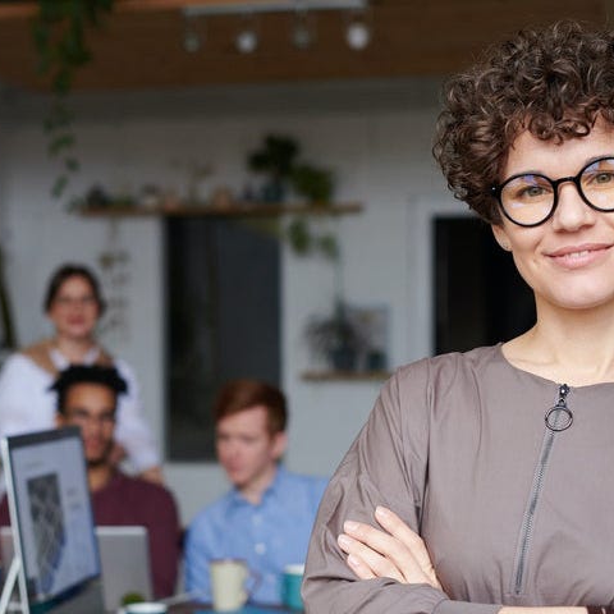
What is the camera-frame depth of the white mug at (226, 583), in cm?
282.4
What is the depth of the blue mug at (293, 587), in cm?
284.6
